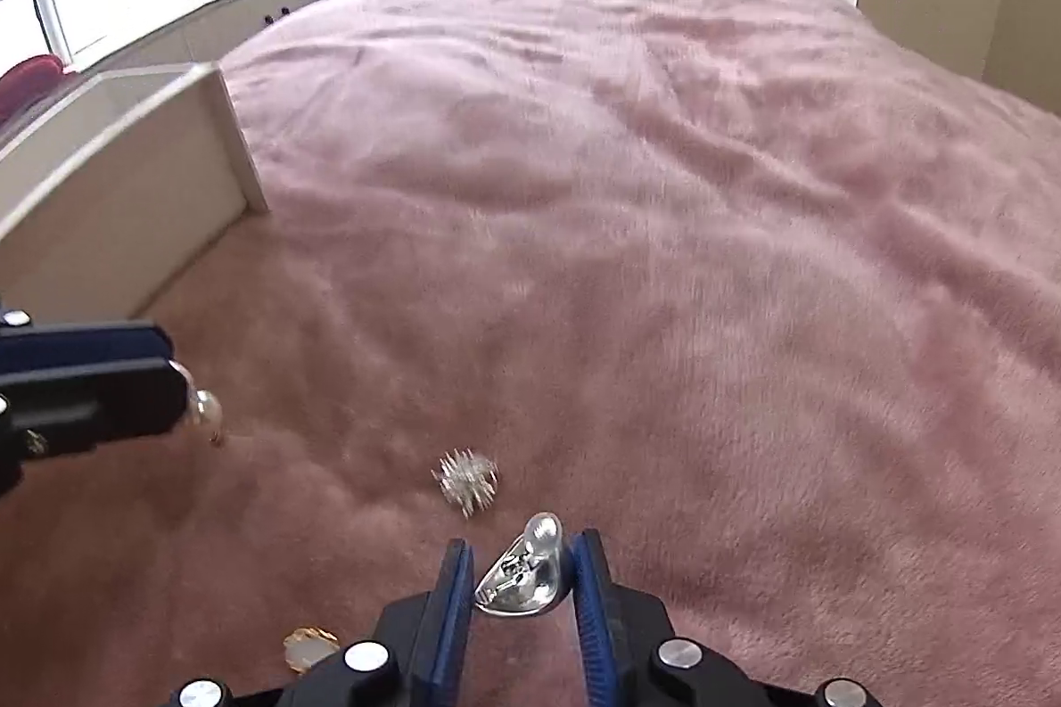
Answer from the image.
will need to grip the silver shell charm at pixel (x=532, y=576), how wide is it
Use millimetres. 23 millimetres
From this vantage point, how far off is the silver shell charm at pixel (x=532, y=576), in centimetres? 11.6 centimetres
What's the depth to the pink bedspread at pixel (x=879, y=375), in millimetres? 167 millimetres
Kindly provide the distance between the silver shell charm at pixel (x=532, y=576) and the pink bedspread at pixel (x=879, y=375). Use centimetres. 14.4 centimetres
